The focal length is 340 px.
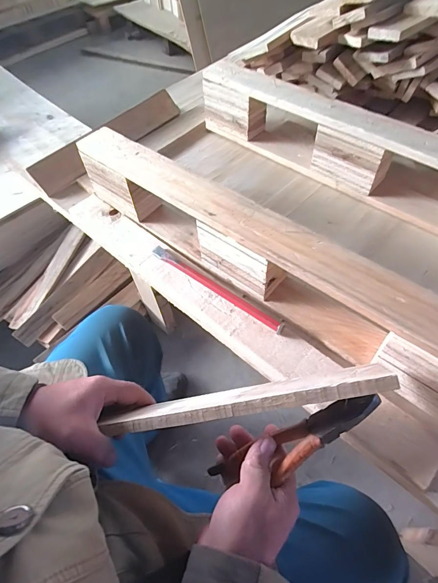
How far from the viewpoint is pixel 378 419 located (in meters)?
0.387

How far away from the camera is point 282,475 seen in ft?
1.083

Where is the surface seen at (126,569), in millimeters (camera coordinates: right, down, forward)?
(-81, 242, 301)

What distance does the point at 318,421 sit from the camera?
0.352 metres

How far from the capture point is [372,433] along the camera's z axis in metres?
0.380

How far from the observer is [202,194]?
46.6 cm

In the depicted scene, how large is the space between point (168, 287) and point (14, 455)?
0.985ft

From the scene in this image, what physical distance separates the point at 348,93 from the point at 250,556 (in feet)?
2.692

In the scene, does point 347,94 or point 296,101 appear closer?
point 296,101

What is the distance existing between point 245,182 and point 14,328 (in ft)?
2.678

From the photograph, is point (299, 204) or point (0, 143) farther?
point (0, 143)

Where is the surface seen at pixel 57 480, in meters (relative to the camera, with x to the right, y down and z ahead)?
(-0.112, 0.131, 0.240)

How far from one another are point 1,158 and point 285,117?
3.851ft

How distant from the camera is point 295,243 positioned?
407mm

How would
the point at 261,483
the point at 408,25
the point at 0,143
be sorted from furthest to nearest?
the point at 0,143 → the point at 408,25 → the point at 261,483

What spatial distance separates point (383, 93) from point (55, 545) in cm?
90.8

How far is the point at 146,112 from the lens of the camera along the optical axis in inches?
29.90

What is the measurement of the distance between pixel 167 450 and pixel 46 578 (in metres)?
0.829

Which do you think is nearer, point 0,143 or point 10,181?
point 10,181

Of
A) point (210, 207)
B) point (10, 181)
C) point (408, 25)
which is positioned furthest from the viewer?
point (10, 181)

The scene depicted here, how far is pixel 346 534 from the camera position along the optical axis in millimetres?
435

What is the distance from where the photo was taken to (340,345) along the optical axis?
0.443 metres

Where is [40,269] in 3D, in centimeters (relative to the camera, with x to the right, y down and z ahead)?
(-63.4, -8.0, 122.8)
